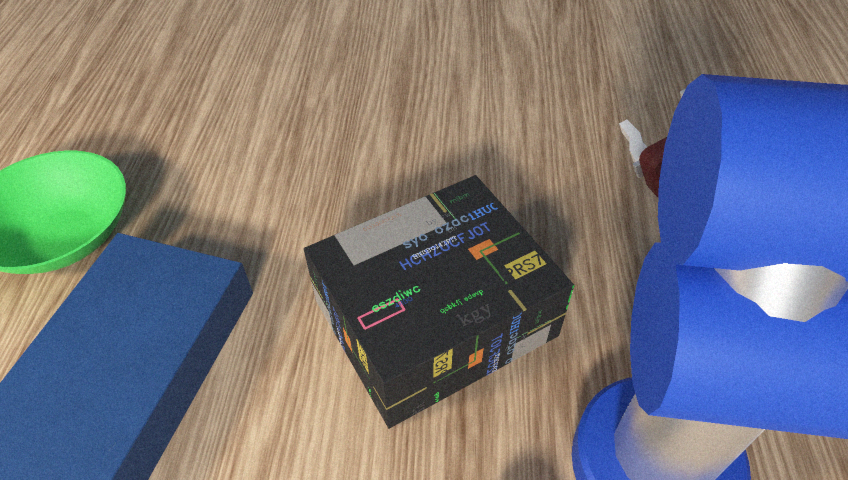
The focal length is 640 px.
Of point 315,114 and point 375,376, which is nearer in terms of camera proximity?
point 375,376

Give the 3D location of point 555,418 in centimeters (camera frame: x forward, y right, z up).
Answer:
(53.4, 11.0, -14.9)

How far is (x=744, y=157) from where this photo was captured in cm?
27.7

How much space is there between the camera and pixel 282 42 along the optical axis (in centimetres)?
88.4

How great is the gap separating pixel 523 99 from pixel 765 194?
0.547 metres

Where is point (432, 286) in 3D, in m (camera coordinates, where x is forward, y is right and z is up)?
(0.521, 0.007, -0.038)

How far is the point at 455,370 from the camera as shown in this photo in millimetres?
516

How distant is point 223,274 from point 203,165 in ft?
0.691

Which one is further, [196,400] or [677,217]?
[196,400]

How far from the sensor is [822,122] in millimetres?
278

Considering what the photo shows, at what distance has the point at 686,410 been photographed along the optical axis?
1.077 ft

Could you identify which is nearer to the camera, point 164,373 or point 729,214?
point 729,214

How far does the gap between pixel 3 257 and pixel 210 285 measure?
23.5 cm

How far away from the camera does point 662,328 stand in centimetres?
33.8

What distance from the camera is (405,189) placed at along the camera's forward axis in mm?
704

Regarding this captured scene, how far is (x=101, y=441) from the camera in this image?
0.472 m

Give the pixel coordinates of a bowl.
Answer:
(57, 209)

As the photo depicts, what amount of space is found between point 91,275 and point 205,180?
0.183 meters
